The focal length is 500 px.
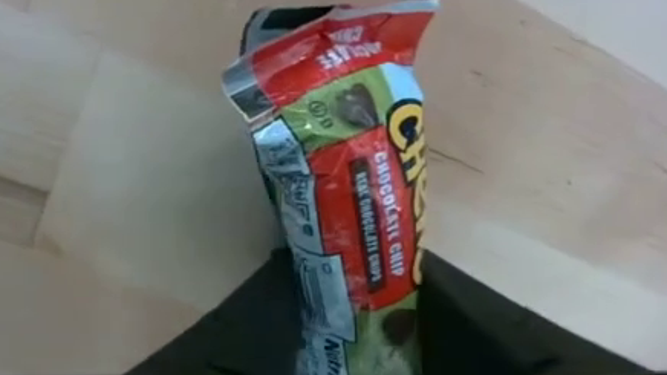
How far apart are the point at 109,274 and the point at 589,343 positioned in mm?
87

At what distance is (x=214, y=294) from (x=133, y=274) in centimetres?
1.7

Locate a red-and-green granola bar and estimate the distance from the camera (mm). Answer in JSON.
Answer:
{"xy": [348, 224], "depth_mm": 81}

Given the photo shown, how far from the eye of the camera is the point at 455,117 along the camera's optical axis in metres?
0.107

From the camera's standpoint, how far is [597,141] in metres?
0.116

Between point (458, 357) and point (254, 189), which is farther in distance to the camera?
point (254, 189)

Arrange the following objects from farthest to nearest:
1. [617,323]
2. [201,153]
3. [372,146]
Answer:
[617,323]
[201,153]
[372,146]

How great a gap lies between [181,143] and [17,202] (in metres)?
0.033

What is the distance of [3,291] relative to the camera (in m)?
0.097

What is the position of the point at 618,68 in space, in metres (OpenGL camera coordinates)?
(0.063, 0.026, -0.112)

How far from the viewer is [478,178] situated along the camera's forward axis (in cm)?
11.2

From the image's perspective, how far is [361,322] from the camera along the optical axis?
0.285 ft

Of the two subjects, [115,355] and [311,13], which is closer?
[311,13]

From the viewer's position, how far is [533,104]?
0.362ft

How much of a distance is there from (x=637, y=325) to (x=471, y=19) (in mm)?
91

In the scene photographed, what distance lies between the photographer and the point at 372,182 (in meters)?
0.079

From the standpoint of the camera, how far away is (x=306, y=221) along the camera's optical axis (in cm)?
8.0

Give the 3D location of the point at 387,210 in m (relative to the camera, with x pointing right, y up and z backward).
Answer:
(0.009, -0.004, -0.081)
